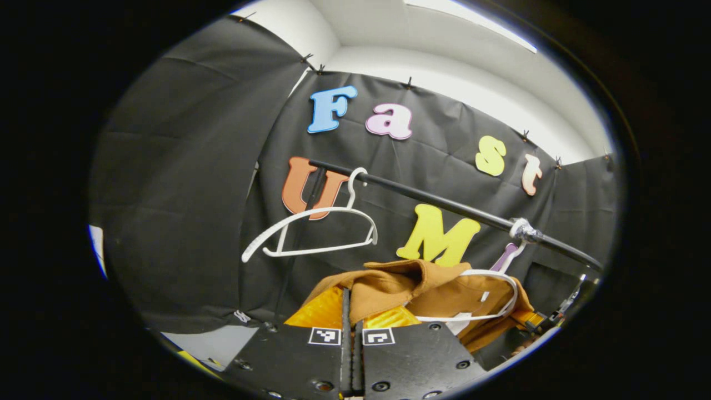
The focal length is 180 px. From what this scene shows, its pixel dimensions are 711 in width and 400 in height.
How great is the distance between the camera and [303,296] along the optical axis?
0.820 m

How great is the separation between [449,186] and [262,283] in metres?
1.133

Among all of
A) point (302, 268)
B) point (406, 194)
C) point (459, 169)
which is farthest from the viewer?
point (302, 268)

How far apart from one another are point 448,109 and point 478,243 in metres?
0.764

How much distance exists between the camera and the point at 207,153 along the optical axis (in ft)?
1.780

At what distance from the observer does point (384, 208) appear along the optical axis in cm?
73.9

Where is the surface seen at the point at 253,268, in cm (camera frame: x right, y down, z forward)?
(-56.2, 40.8, 80.9)

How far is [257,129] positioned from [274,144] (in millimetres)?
133

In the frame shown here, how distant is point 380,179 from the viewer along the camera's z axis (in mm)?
305

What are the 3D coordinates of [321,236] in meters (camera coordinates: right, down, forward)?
(-0.146, 0.169, 0.772)

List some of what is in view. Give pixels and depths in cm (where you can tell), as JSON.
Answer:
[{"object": "black rod", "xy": [444, 205], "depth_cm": 23.8}, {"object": "brown jacket", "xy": [438, 289]}, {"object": "empty white hanger", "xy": [310, 214]}]

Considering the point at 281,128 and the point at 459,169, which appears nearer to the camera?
the point at 459,169

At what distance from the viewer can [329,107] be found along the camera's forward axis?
31.54 inches

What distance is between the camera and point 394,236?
74.2 centimetres

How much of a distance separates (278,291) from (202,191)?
73.2cm

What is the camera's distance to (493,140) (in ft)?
2.073

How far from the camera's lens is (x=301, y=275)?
79.9 centimetres
